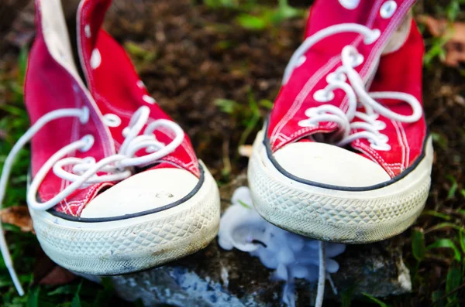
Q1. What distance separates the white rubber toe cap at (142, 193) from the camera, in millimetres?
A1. 402 mm

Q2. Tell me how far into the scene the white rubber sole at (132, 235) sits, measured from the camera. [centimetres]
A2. 39.0 cm

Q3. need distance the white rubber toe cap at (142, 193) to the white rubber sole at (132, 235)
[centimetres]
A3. 2.5 cm

